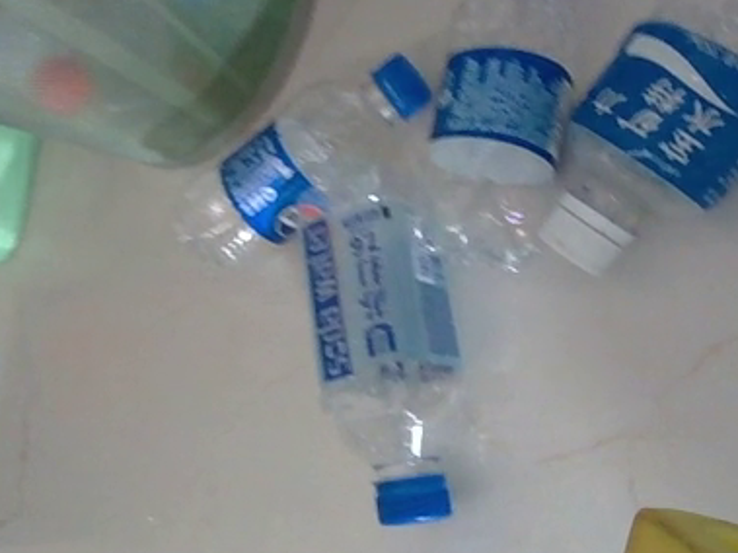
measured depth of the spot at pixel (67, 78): 392 mm.
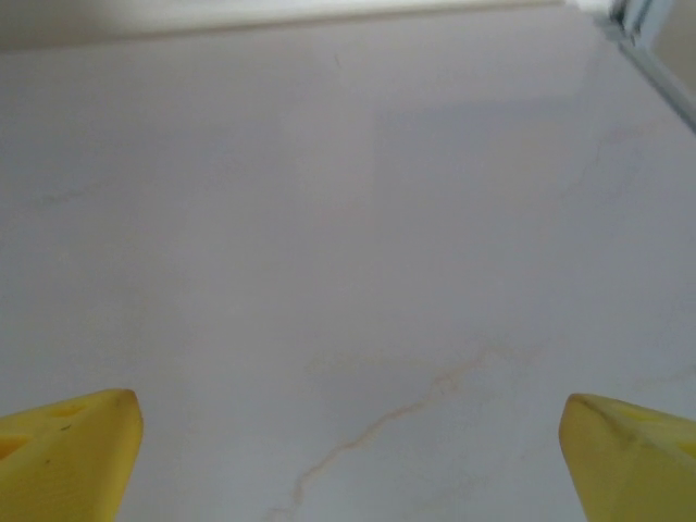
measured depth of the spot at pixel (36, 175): 306 mm.
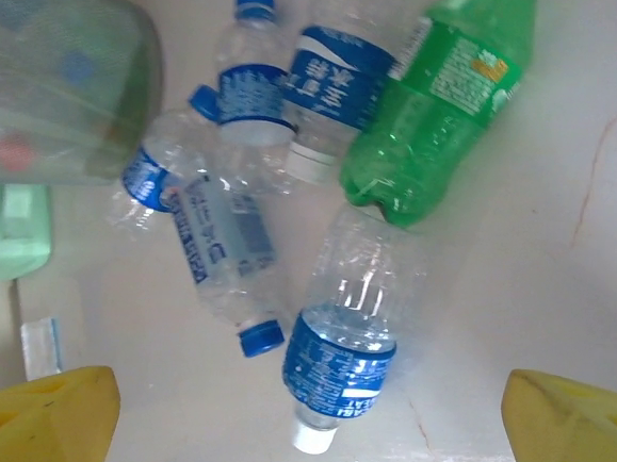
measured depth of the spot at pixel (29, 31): 330 mm.
